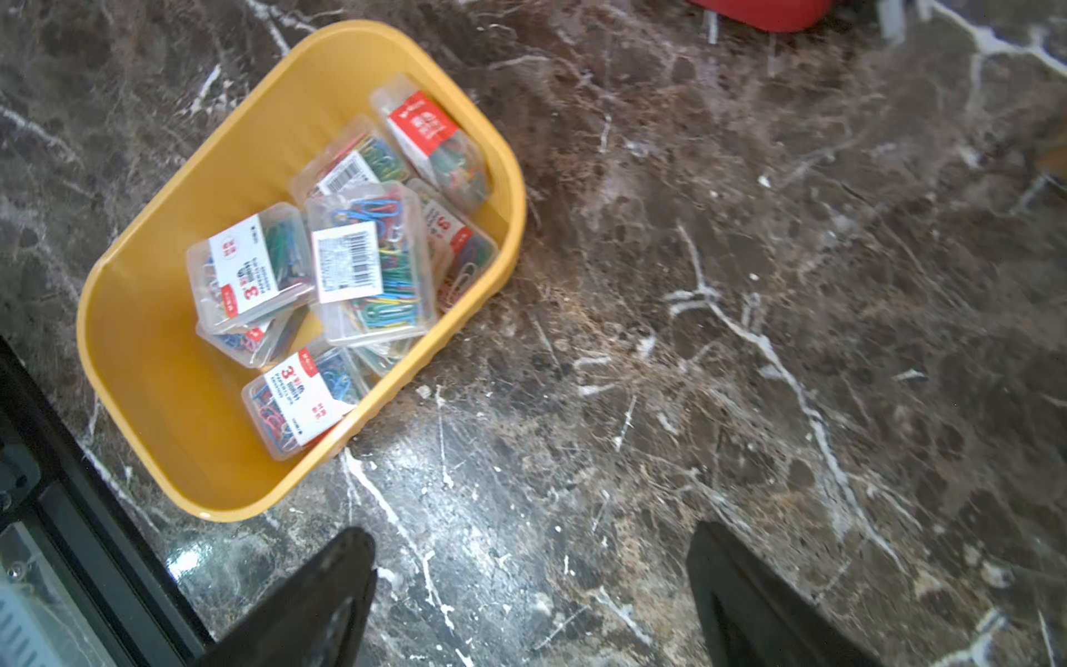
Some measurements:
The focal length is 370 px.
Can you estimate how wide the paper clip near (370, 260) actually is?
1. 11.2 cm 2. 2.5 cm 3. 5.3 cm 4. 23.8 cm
3
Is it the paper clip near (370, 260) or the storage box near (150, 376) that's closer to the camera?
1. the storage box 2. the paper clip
2
